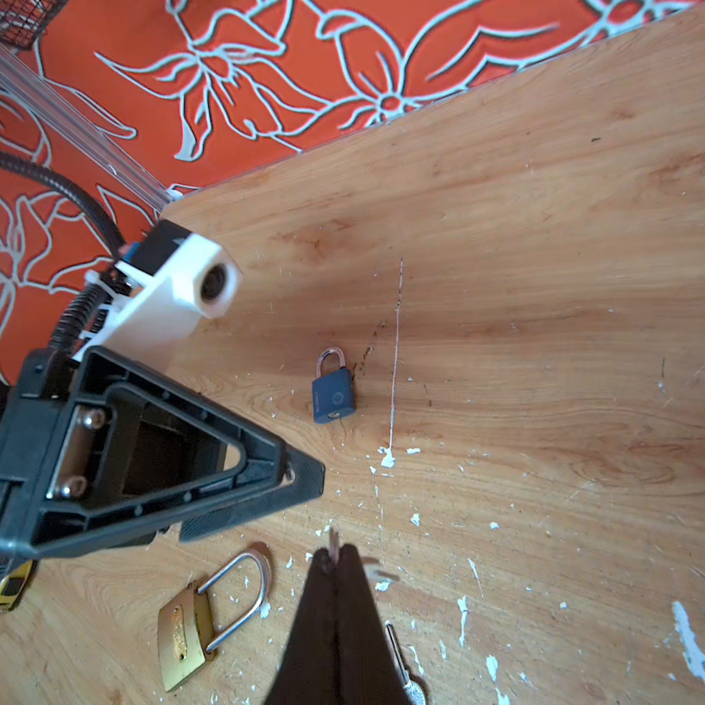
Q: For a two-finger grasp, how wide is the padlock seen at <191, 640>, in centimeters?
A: Roughly 5.0 cm.
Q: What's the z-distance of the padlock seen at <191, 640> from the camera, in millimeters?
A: The padlock seen at <191, 640> sits about 306 mm away.
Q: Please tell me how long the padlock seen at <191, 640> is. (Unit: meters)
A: Around 0.115 m long.
